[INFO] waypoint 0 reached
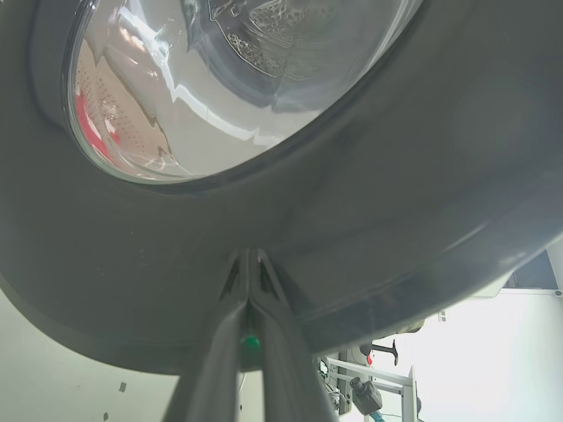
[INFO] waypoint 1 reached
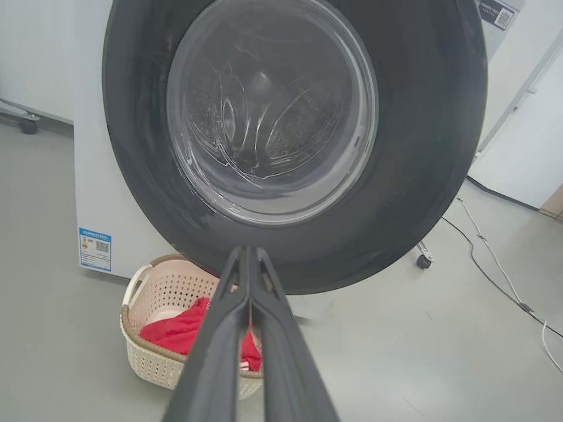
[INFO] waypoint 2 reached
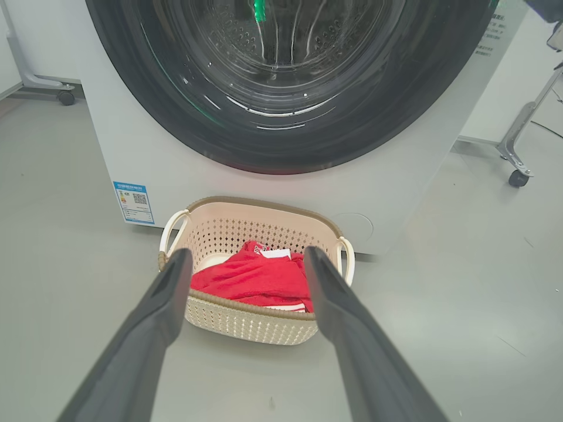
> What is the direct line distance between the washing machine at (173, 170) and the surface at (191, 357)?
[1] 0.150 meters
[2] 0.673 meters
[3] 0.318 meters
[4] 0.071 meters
3
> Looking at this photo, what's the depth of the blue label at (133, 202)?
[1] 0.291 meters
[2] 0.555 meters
2
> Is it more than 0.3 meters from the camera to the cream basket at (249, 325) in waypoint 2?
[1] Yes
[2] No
1
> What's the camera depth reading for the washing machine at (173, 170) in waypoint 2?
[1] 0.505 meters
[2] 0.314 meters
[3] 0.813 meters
1
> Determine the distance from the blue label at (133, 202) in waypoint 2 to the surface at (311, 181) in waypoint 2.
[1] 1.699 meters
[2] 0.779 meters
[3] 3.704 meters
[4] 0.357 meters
4
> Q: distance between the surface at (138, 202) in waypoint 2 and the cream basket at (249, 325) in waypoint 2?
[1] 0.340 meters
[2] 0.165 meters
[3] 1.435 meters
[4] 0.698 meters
1
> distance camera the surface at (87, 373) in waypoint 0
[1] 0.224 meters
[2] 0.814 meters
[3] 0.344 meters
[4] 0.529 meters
4
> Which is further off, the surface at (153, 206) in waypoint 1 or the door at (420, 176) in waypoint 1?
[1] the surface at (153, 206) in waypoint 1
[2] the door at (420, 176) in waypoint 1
1
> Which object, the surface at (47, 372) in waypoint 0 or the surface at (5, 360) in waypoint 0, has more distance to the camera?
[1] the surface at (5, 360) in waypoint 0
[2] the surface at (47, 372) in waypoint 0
2
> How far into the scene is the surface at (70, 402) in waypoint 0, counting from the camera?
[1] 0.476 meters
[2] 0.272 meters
1
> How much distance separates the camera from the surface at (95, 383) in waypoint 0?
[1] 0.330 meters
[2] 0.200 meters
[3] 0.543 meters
3
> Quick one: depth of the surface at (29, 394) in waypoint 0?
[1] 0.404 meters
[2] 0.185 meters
1
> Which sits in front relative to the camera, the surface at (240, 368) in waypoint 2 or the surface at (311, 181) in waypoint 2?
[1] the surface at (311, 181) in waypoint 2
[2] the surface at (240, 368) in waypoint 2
2
